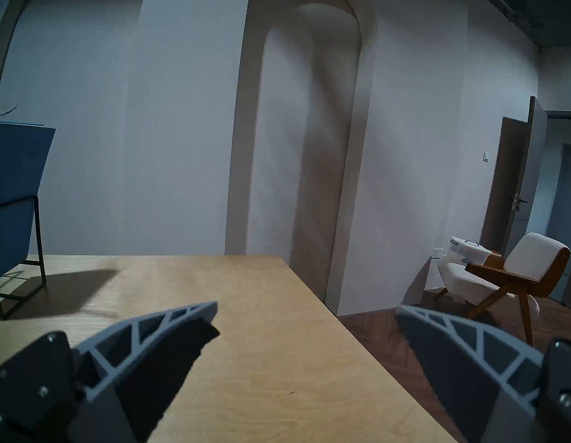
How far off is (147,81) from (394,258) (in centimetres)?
185.2

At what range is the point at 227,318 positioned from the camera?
14.28 inches

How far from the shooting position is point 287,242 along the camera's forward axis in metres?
1.778

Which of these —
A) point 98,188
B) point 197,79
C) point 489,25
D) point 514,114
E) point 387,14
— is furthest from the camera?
point 514,114

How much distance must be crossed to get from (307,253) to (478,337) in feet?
5.884

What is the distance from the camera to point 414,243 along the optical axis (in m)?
1.939

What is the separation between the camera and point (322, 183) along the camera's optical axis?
69.88 inches

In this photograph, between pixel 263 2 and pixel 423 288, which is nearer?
pixel 263 2

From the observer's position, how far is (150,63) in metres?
1.136

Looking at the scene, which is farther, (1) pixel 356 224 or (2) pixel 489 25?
(2) pixel 489 25

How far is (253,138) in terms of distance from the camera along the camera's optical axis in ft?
5.094

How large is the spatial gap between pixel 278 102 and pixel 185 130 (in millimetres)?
592

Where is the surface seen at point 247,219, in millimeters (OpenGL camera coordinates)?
(-238, 13, -1642)

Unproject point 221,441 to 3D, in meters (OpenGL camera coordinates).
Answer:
(-0.053, -0.174, -0.188)

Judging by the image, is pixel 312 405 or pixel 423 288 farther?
pixel 423 288

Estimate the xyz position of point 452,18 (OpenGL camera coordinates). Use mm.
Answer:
(1215, 1528, -1638)

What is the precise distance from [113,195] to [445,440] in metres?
1.597

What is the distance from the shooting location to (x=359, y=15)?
1.556 metres

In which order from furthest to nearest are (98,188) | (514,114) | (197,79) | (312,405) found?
(514,114), (98,188), (197,79), (312,405)

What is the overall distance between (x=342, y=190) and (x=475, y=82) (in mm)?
1730

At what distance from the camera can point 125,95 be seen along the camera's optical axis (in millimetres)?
1272

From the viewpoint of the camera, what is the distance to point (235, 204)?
1.599 meters

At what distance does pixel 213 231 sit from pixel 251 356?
1162 mm
